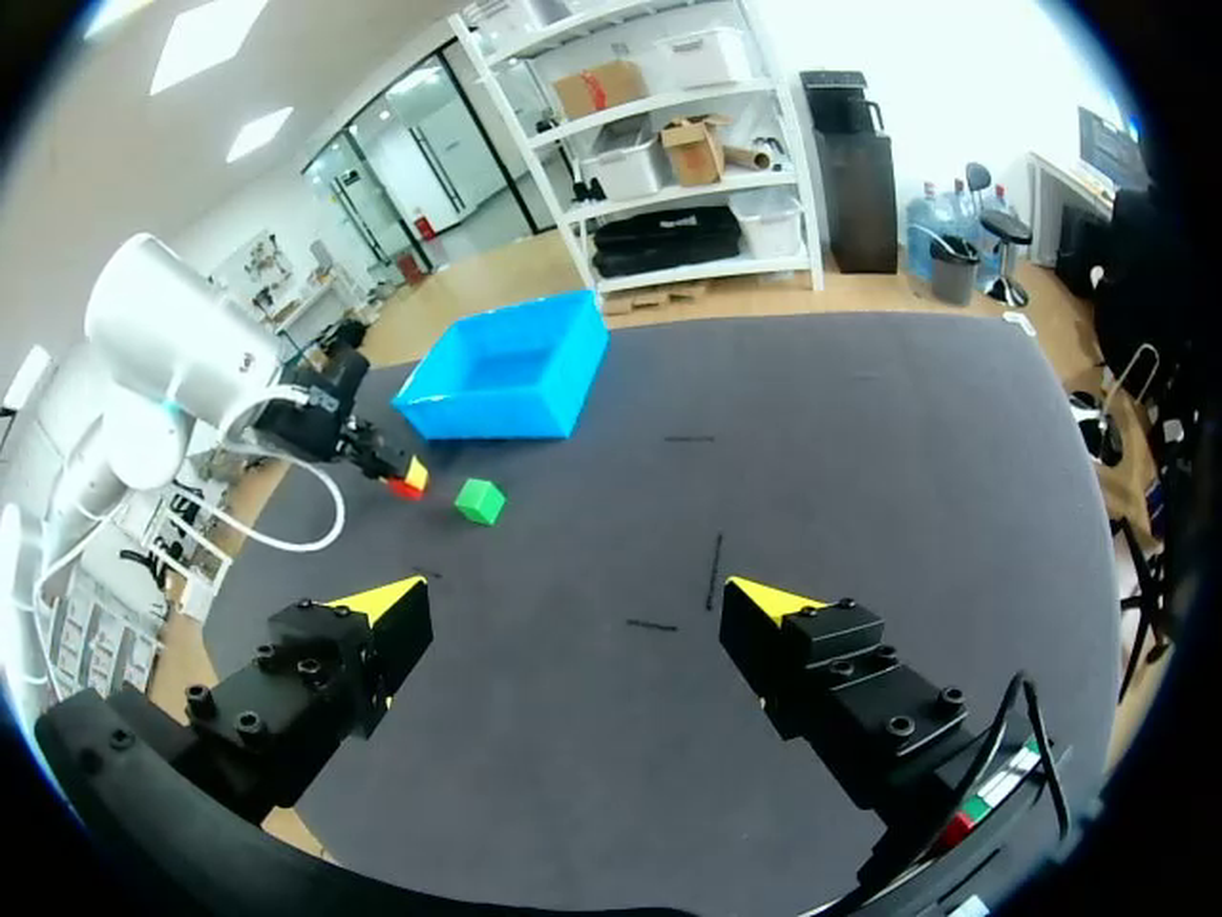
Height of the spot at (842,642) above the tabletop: 0.182m
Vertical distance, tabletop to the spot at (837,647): 0.182m
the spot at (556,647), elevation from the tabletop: 0.000m
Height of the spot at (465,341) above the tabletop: 0.046m
